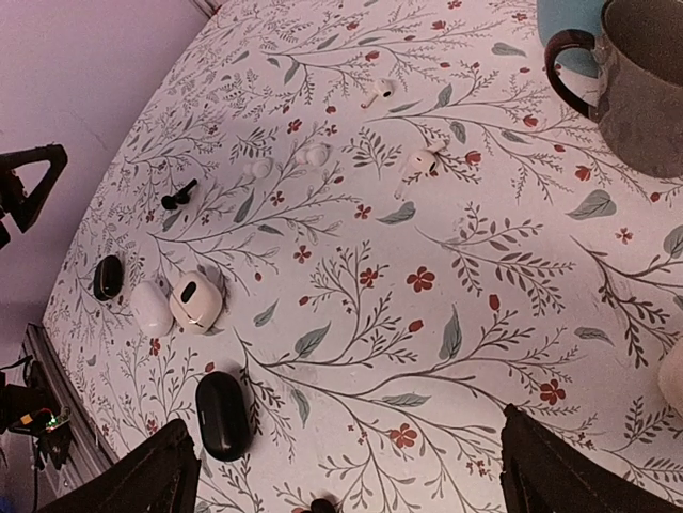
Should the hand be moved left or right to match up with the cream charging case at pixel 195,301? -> left
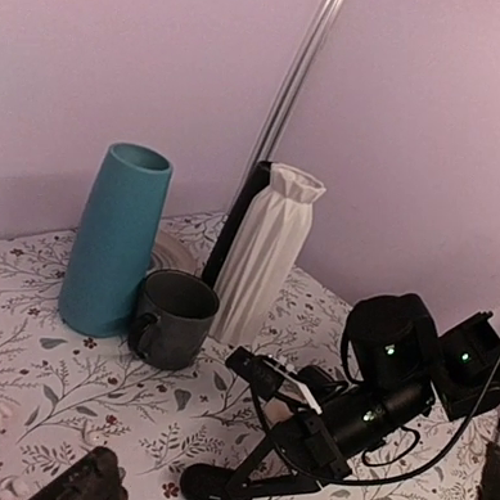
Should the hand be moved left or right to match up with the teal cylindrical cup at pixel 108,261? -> left
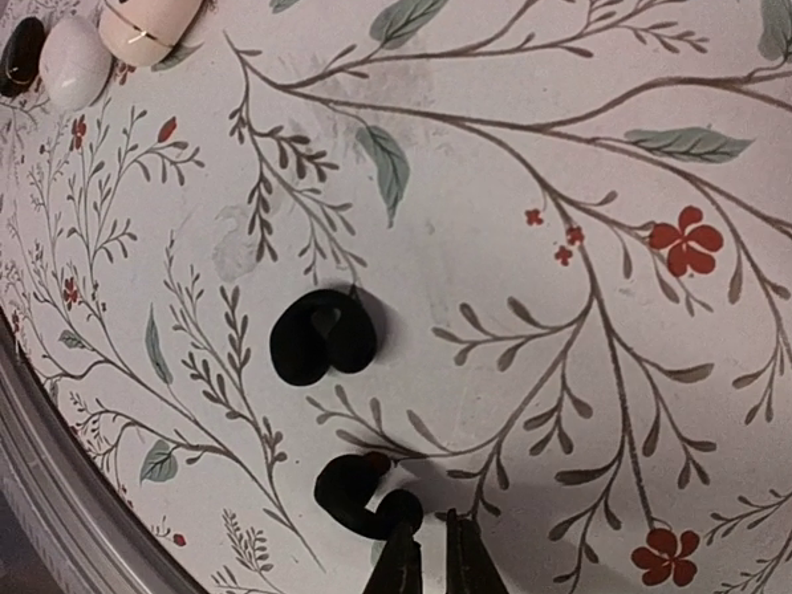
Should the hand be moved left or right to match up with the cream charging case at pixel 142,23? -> left
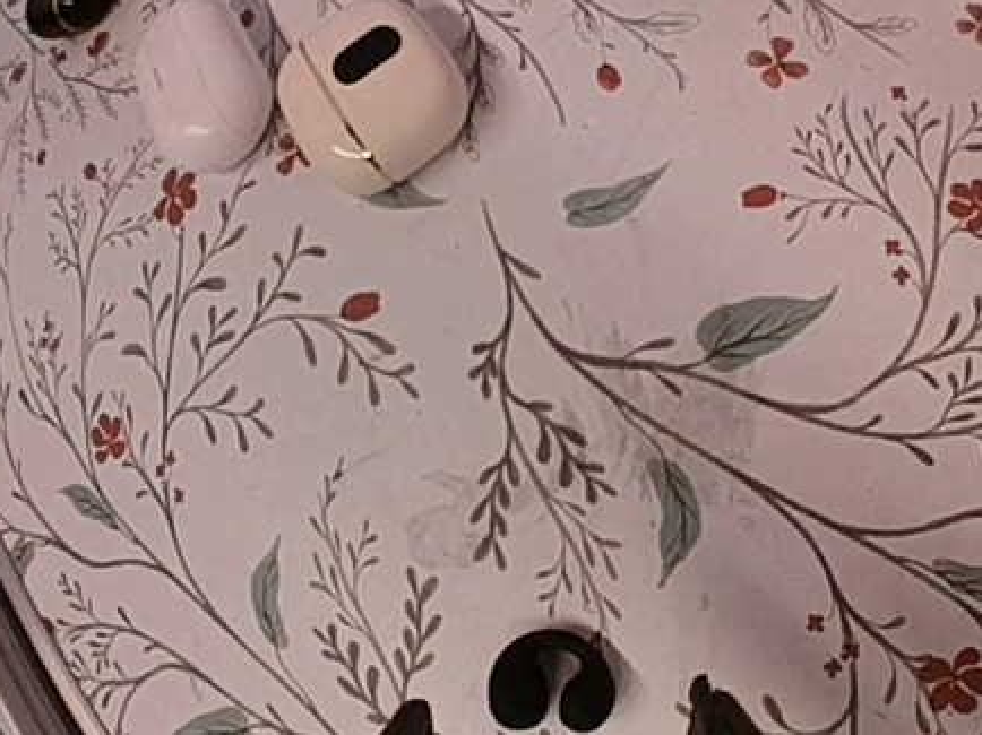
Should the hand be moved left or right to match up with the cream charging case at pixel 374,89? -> left
